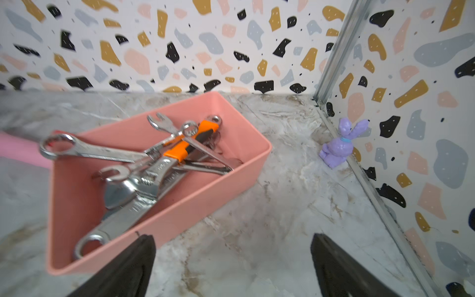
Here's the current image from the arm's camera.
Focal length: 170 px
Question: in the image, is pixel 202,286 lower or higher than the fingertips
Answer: Lower

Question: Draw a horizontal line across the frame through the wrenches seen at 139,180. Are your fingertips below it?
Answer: Yes

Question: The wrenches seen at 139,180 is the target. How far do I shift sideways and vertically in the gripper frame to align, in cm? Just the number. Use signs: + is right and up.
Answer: [-11.5, -3.4]

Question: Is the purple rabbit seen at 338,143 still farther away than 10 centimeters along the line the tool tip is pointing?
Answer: Yes

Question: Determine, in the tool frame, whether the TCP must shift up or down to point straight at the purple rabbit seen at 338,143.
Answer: down

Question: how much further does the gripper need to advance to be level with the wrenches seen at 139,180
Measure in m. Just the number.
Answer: 0.099

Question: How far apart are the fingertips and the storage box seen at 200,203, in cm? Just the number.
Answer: 10.5

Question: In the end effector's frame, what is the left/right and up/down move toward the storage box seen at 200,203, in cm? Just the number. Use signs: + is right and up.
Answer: [-4.1, -5.1]

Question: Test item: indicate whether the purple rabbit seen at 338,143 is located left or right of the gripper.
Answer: right

